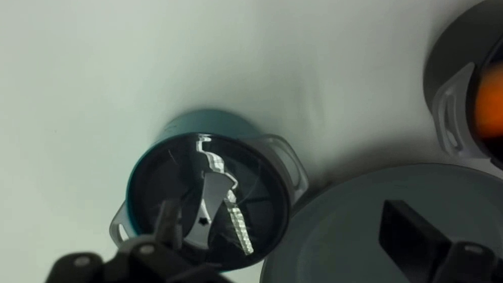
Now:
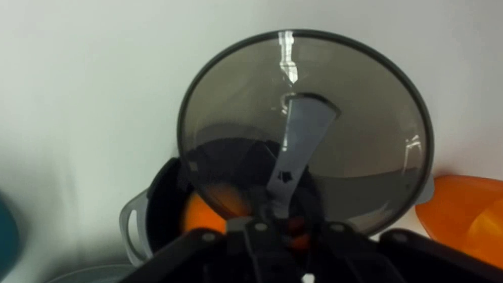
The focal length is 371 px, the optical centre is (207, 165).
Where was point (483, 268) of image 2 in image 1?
on the gripper
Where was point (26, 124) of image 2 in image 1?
[270, 40]
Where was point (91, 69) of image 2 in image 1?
out of view
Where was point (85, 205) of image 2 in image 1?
[331, 117]
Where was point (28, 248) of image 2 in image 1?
hidden
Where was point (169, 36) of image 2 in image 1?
out of view
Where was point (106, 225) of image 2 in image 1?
[353, 135]
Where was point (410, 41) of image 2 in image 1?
out of view
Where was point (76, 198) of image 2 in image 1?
[321, 111]
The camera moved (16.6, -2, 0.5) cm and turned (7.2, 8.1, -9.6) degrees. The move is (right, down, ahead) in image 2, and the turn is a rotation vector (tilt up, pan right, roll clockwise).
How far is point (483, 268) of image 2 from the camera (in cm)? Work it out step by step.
Match in image 1: it moves with the camera, so can't triangulate
Depth: about 10.4 cm
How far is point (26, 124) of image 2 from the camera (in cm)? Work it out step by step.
Match in image 1: (270, 40)
Lens distortion: small
Without the rotation = (270, 40) rotated by (-7.2, -8.1, 9.6) degrees = (231, 99)
Parallax in x = 231 - 26 = 205 px
Pixels from centre = 231 - 207 = 24 px
Depth = (focal length * move right - pixels from centre * move ahead) / parallax = (371 * 16.6 - 24 * 0.5) / 205 = (6158.6 - 12) / 205 = 6146.6 / 205 = 30.0 cm
